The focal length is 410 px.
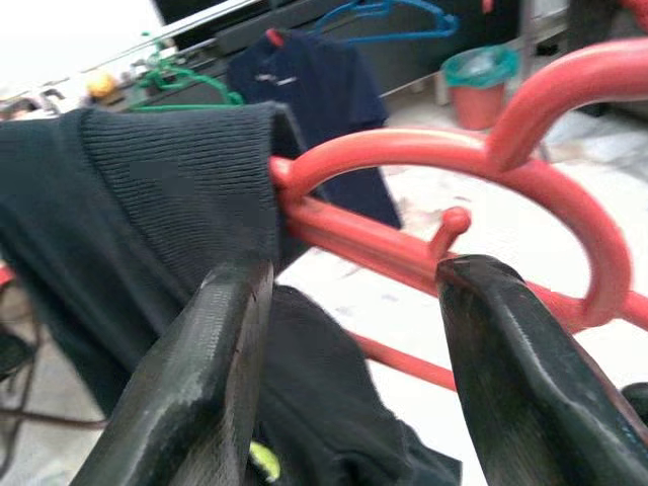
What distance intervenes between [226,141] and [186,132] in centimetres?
1.4

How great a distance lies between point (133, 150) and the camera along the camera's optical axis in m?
0.129

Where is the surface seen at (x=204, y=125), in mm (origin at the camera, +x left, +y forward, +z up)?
(38, 125, 36)

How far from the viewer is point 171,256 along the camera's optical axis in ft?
0.460

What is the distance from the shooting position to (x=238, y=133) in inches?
4.83

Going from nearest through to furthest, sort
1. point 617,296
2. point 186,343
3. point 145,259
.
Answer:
point 186,343 < point 617,296 < point 145,259

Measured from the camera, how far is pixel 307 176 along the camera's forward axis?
0.122 m

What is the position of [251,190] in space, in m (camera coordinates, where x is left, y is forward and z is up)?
(0.023, 0.126, 0.016)

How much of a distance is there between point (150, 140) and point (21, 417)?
0.945 metres

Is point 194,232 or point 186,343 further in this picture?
point 194,232

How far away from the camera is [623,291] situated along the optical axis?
0.108 meters

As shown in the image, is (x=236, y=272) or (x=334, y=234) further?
(x=334, y=234)

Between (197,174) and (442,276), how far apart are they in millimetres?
80

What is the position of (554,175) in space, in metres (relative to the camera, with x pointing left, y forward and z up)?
(-0.054, 0.095, 0.016)

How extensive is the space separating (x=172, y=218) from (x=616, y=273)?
12.9 centimetres

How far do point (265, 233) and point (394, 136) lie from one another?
1.99 inches

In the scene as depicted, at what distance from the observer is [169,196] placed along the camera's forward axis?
13.1 cm

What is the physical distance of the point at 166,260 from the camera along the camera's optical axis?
0.142 m

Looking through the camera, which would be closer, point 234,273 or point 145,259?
point 234,273

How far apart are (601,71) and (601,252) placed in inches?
1.78

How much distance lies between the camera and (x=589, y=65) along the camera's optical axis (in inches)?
2.93

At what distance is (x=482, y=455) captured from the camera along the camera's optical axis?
7.4cm

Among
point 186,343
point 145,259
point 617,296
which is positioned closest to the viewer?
point 186,343
